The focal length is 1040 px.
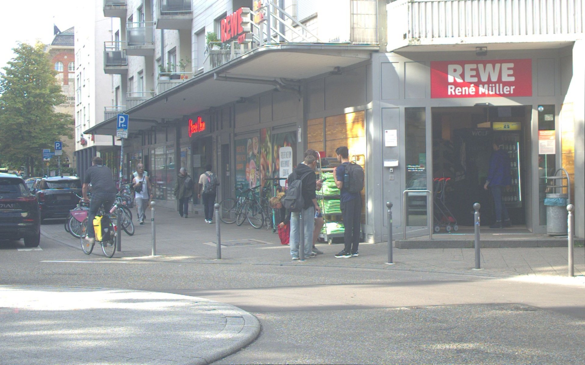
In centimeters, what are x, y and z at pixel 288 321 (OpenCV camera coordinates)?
(-2, 136, 1002)

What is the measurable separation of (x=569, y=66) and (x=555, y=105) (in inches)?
28.9

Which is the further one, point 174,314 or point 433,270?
point 433,270

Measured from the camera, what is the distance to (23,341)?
835 cm

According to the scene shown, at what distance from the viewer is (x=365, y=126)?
19914 millimetres

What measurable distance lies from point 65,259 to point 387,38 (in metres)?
6.98

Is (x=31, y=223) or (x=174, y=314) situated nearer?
(x=174, y=314)

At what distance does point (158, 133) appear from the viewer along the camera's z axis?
4565cm

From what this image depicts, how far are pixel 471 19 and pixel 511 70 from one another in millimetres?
1366

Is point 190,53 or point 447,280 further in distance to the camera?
point 190,53

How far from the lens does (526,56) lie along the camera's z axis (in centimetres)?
1862

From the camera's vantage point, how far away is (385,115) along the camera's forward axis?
747 inches

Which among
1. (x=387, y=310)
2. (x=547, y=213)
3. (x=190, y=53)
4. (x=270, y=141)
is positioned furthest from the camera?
(x=190, y=53)

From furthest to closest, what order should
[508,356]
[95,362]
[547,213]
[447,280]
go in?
[547,213] > [447,280] > [508,356] > [95,362]

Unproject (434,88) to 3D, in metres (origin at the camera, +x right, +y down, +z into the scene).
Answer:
(2.60, -1.63, 18.89)

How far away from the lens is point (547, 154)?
61.0 feet

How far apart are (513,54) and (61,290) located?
981cm

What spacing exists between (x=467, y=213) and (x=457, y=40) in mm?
4788

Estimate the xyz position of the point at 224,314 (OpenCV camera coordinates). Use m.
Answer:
(-0.64, 1.30, 10.10)

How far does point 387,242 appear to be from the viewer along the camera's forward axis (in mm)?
19034

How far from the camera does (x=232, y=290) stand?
1287 centimetres

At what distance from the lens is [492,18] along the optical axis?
17.9 metres

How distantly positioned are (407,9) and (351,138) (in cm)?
329
